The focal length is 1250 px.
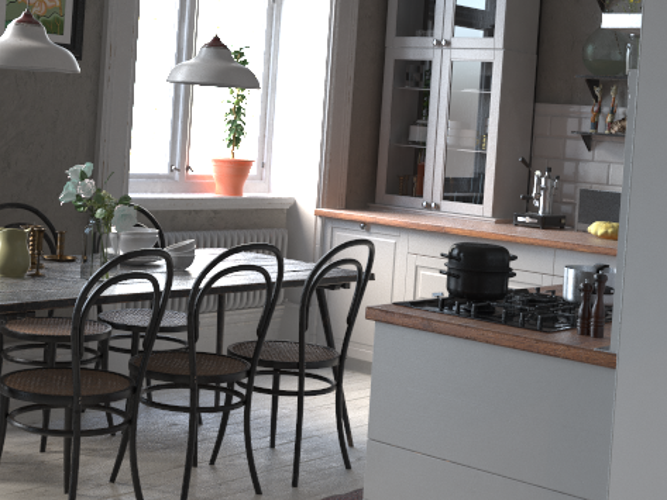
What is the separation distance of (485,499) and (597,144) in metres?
3.80

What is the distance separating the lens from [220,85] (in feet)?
15.6

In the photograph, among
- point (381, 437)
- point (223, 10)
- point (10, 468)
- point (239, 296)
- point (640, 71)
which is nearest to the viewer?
point (640, 71)

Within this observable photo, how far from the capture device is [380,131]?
7.25 metres

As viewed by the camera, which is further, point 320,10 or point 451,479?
point 320,10

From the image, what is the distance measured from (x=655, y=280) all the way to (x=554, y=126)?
4.10 m

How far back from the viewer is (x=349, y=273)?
5.11 metres

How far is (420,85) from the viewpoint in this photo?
6.95 m

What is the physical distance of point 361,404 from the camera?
604 centimetres

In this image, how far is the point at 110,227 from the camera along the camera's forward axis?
14.4 ft

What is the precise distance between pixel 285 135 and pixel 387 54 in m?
0.75

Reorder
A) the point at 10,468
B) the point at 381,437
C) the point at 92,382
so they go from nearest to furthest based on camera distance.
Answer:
the point at 381,437, the point at 92,382, the point at 10,468

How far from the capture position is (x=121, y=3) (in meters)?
5.66

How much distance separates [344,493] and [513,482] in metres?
1.56

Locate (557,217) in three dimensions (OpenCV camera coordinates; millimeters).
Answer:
(1177, -172, 6557)

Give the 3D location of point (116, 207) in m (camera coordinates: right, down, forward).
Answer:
(-0.75, -0.15, 4.29)

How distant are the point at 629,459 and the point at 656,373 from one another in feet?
0.69

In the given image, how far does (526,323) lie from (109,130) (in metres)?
2.97

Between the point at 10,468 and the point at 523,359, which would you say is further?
the point at 10,468

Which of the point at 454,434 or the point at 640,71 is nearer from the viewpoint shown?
the point at 640,71

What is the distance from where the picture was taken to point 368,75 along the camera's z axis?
7107 millimetres

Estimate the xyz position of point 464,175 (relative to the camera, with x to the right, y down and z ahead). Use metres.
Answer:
(0.71, -0.41, 6.79)

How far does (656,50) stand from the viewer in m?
2.77
